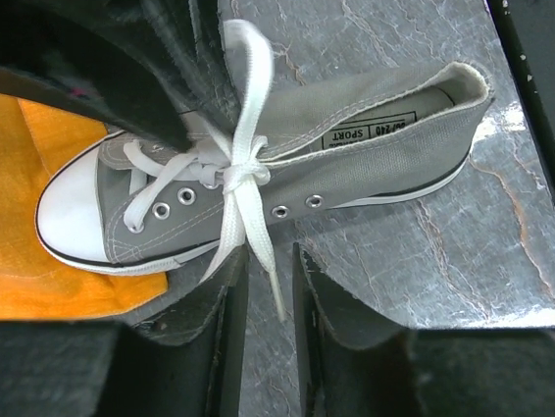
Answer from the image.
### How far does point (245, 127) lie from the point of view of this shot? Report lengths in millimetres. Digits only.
154

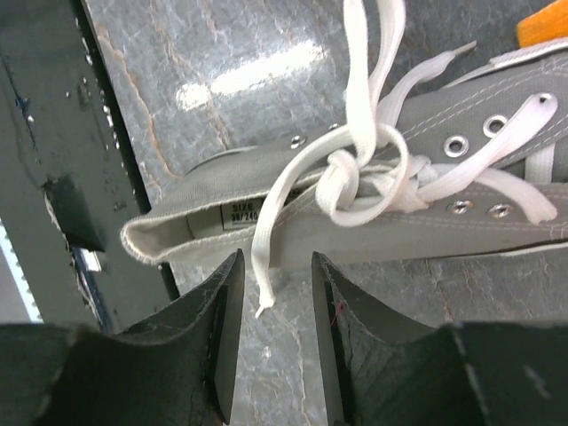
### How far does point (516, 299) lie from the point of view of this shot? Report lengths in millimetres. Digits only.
190

